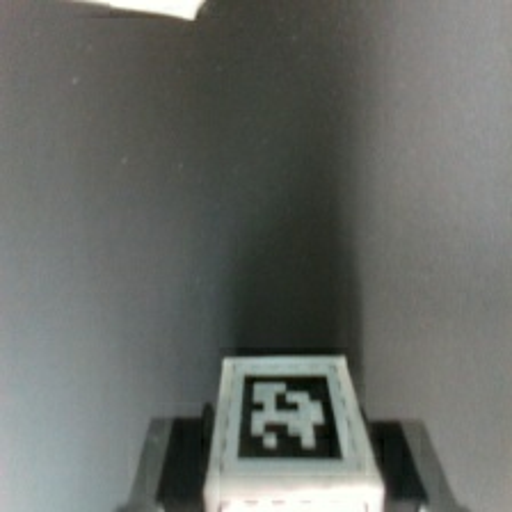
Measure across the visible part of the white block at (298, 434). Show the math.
Real size ≈ 2.8 cm
Endpoints: (213, 434), (366, 434)
Size in the image = 366 − 213 = 153 px
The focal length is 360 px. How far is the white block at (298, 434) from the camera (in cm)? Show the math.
Distance from the camera = focal length × real size / size in the image = 360 × 2.8 / 153 = 6.6 cm
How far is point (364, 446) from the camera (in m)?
0.065
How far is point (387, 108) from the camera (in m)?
0.082
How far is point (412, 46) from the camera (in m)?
0.080
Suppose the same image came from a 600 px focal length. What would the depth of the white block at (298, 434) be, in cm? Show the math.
Distance from the camera = focal length × real size / size in the image = 600 × 2.8 / 153 = 11.0 cm
